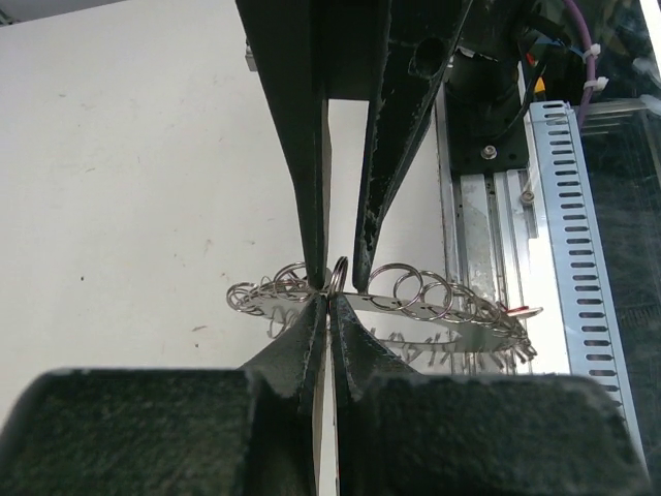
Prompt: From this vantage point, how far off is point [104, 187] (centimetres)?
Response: 48.0 centimetres.

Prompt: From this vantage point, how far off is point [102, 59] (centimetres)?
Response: 56.2 centimetres.

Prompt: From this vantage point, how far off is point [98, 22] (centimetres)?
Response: 59.2 centimetres.

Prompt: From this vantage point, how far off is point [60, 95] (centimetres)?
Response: 55.7 centimetres.

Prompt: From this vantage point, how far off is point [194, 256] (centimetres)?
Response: 41.9 centimetres.

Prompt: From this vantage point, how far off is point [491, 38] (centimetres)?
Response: 29.7 centimetres.

